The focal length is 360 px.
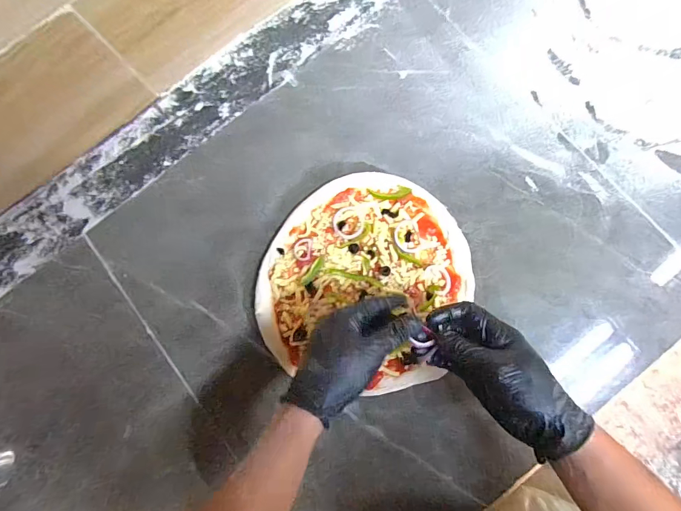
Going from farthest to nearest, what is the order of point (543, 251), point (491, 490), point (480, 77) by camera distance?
1. point (480, 77)
2. point (543, 251)
3. point (491, 490)

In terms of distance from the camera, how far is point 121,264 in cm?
51.7

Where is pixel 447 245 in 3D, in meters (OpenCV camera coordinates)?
(0.139, -0.013, 0.465)

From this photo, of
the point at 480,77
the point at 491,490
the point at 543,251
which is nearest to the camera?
the point at 491,490

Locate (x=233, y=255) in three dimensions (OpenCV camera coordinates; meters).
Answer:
(-0.144, 0.001, 0.498)

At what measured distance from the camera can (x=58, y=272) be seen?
0.520m

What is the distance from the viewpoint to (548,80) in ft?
1.637

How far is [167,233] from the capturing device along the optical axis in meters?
0.515

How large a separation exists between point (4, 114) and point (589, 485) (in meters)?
0.727

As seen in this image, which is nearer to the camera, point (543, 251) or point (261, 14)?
point (543, 251)

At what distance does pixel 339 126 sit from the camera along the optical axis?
52.4cm

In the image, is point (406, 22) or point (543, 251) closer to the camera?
point (543, 251)

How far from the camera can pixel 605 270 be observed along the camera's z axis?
1.486ft

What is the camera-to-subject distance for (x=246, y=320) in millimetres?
477

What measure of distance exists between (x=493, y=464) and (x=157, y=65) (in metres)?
0.670

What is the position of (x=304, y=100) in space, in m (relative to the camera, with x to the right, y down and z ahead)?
(-0.051, -0.223, 0.528)

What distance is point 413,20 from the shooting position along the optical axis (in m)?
0.531

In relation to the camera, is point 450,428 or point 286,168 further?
point 286,168

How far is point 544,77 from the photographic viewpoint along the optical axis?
0.500 metres

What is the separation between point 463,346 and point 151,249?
0.431m

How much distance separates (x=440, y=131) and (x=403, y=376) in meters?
0.330

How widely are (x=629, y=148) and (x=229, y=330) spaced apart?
0.585m

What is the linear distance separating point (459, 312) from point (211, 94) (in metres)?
0.463
